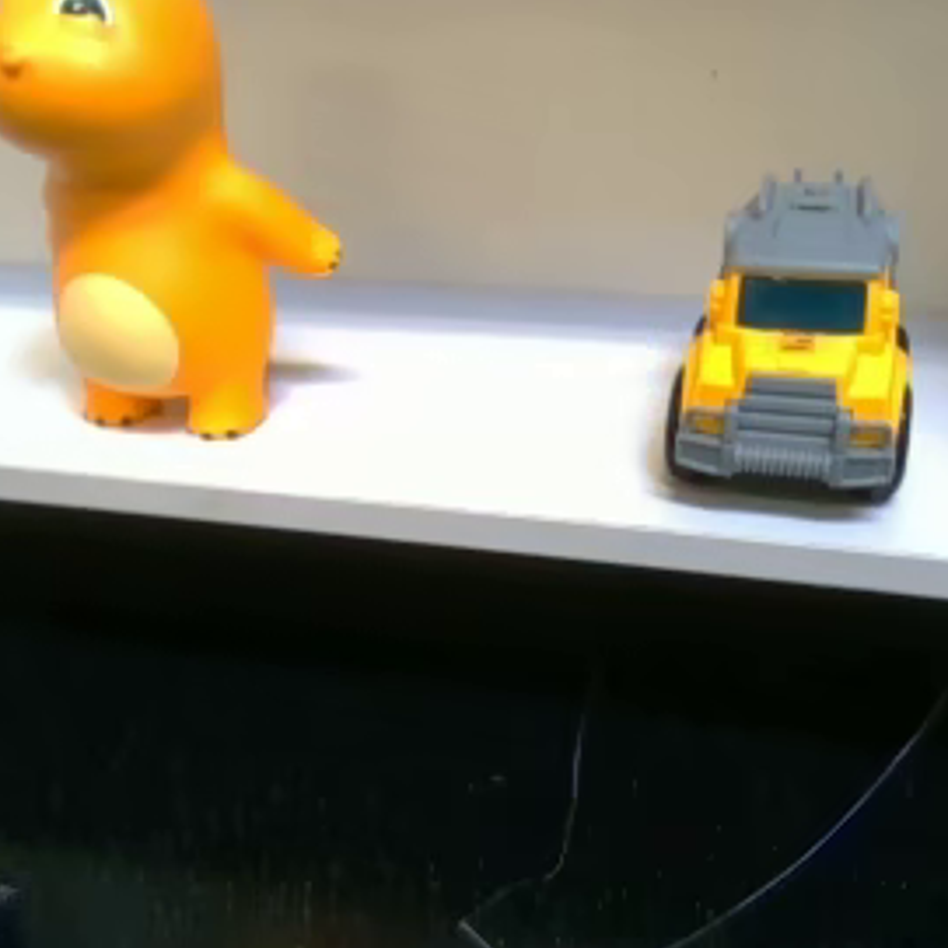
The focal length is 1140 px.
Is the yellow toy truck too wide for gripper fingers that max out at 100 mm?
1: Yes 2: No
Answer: 2
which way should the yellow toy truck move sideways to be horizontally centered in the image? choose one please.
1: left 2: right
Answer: 1
